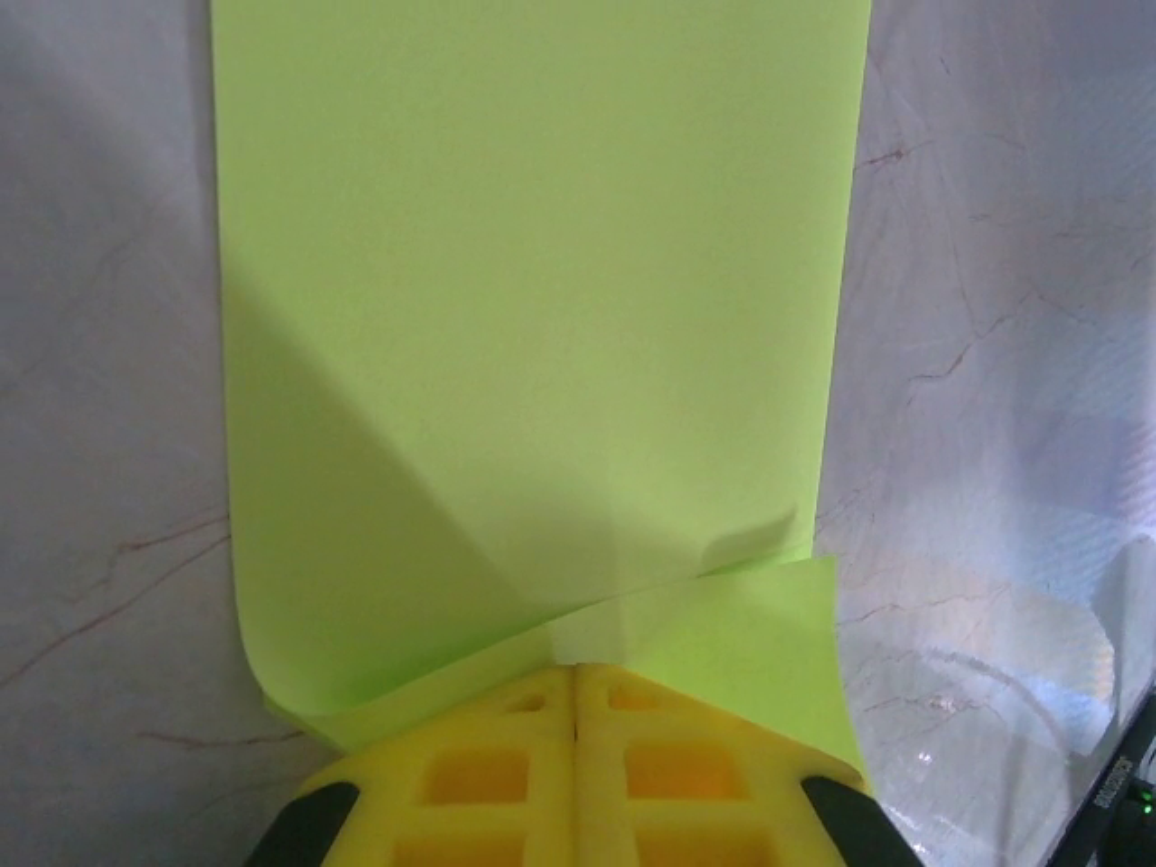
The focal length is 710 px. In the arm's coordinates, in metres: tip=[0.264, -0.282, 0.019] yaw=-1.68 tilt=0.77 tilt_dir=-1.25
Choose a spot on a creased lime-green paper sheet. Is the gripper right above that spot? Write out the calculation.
Creased lime-green paper sheet: at (531, 235)
Where the gripper would land: (562, 697)
Gap right in the picture ~ -0.007 m
Gap up in the picture ~ 0.060 m
Picture right, in the arm's axes = (cos(yaw), sin(yaw)) = (cos(-1.68), sin(-1.68)) = (-0.109, -0.994)
Picture up, in the arm's axes = (-sin(yaw), cos(yaw)) = (0.994, -0.109)
Move = gap right * picture right + gap up * picture up = -0.007 * (-0.109, -0.994) + 0.060 * (0.994, -0.109) = (0.060, 0.000) m
Target = tip + move = (0.264, -0.282) + (0.060, 0.000) = (0.324, -0.282) m
Distance to move = sqrt(0.060**2 + 0.000**2) = 0.060 m
Lined up (within 0.02 m)? 0.060 >= 0.02, so no
